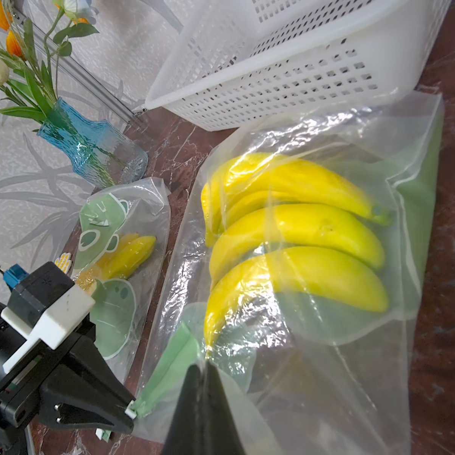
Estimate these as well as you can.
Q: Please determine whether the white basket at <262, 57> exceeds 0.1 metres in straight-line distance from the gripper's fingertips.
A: Yes.
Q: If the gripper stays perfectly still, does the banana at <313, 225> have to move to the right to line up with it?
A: No.
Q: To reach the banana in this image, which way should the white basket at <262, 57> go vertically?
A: Down.
